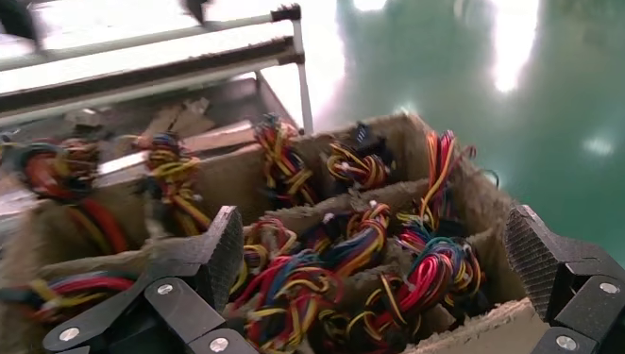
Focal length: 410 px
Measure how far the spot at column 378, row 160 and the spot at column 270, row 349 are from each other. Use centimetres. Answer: 20.3 cm
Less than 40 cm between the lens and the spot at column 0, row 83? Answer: no
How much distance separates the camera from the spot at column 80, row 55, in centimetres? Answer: 89.8 cm
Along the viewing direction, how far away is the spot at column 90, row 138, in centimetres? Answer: 146.3 cm
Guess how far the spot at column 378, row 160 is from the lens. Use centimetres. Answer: 40.1 cm
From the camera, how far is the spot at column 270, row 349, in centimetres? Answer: 28.0 cm
